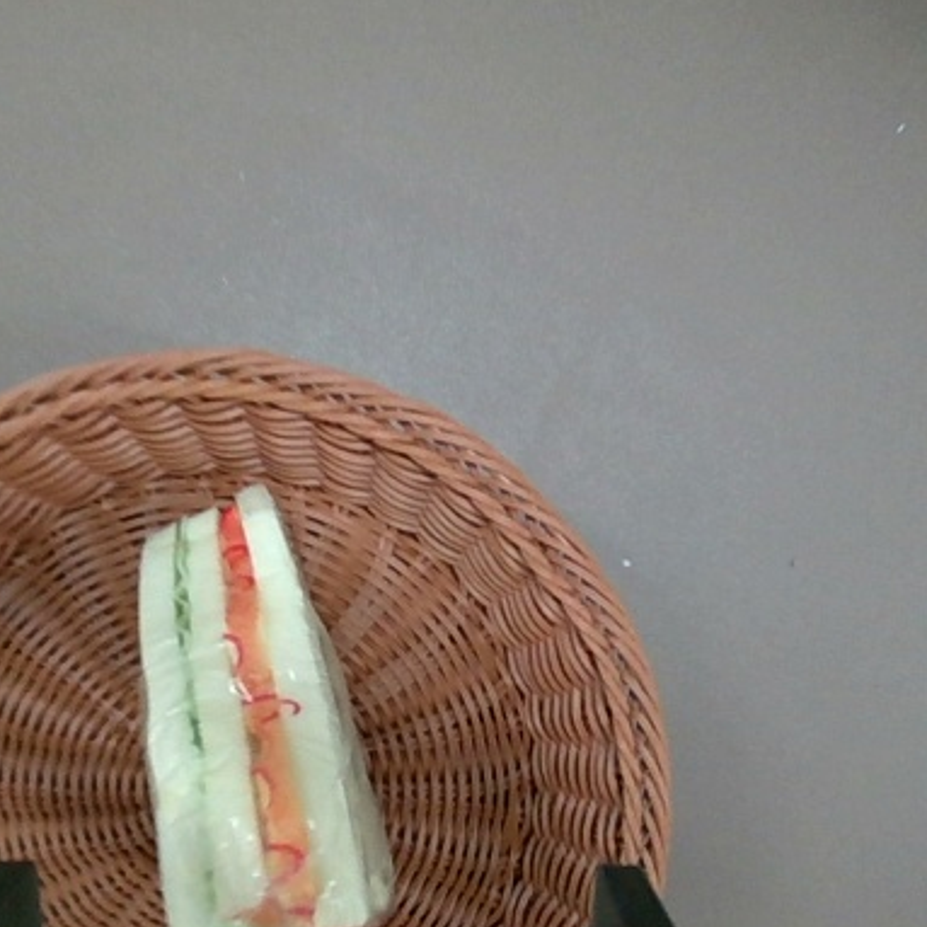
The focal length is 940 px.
(1) How far does the sandwich @ <245, 739> sit from the gripper fingertips?
Solution: about 87 mm
